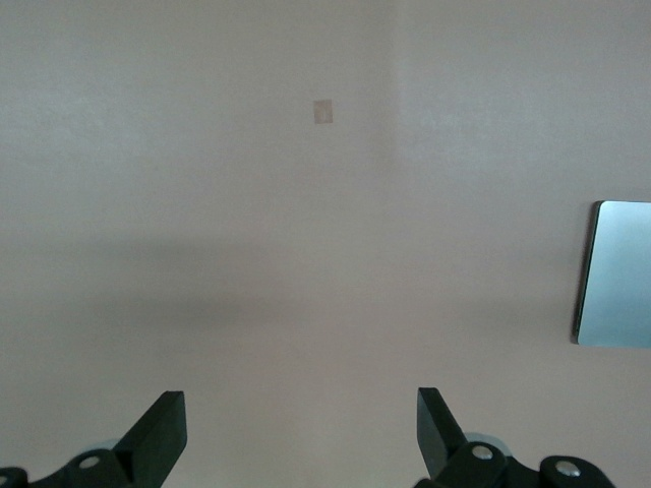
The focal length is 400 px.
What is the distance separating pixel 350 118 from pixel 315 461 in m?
0.508

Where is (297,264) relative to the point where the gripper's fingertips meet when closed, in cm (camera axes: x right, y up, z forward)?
(-3.3, 4.0, 38.5)

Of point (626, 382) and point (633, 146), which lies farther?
point (626, 382)

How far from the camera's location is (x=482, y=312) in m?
0.565

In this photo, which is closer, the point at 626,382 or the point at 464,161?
the point at 464,161

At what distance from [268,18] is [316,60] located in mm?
79

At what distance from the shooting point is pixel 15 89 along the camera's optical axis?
1.660 ft

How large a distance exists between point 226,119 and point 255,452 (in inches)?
19.31

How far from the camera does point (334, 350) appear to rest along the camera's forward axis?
0.572 meters

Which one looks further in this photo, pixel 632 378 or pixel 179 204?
pixel 632 378

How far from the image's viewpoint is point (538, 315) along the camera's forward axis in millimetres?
566

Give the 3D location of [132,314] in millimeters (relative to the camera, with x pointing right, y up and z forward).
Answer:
(-280, -95, 560)

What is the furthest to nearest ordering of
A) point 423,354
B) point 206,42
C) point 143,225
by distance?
1. point 423,354
2. point 143,225
3. point 206,42

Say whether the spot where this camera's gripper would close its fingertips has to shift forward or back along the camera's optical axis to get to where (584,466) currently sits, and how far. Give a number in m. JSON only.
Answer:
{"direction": "back", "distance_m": 0.070}

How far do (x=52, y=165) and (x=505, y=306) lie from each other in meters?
0.654

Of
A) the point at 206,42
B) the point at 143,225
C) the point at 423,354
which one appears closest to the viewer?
the point at 206,42

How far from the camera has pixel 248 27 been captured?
0.496m

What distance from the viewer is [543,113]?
0.517 meters

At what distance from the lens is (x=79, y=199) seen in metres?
0.531

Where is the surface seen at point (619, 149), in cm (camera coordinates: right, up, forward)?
(39.3, 13.3, 52.6)

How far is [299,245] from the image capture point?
54.5 centimetres

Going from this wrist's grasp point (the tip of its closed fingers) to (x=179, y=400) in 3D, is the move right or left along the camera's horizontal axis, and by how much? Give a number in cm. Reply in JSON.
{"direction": "left", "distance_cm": 4.6}

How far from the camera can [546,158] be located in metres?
0.528

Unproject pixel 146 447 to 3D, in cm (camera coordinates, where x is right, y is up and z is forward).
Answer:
(-5.5, -6.0, 11.8)

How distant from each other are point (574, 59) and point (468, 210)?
0.767ft

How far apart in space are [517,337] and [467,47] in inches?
15.97

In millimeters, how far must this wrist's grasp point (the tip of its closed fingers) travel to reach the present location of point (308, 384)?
440
